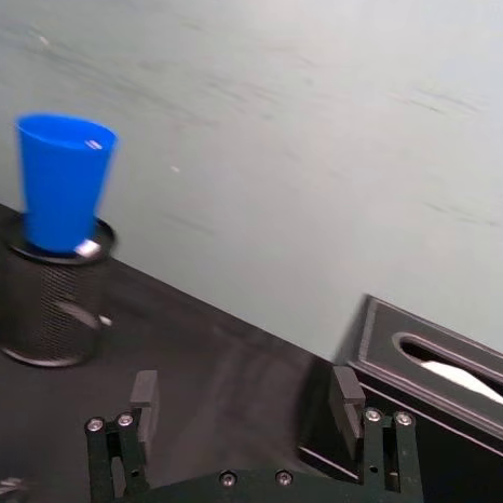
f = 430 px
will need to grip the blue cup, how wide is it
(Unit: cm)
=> 4.9 centimetres
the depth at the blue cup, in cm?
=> 24.9 centimetres
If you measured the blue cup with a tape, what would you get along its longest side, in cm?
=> 9.5 centimetres
